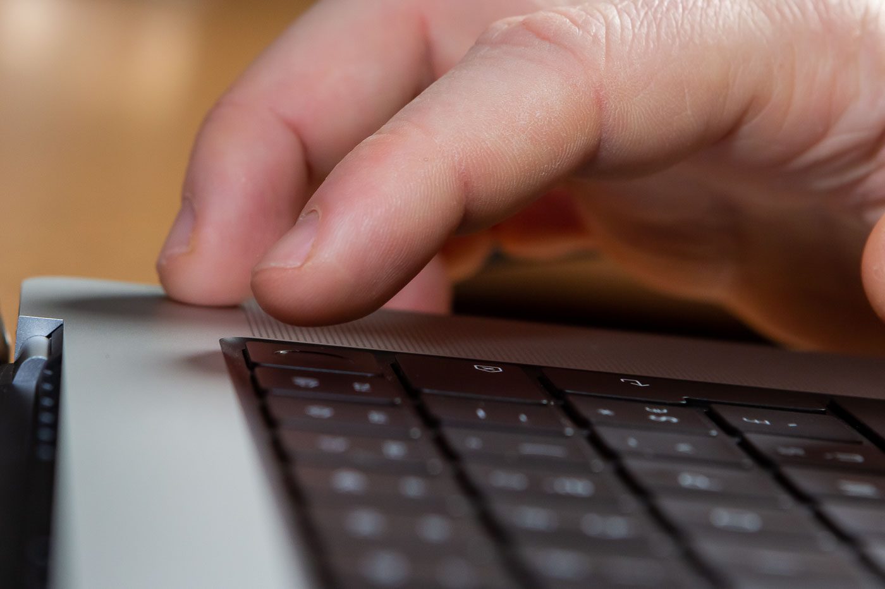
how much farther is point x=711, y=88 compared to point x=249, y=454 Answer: Estimated 6.6 centimeters.
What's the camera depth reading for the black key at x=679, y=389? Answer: Roughly 16.1 centimeters.
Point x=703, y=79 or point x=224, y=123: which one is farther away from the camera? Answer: Point x=224, y=123 is the farther one.
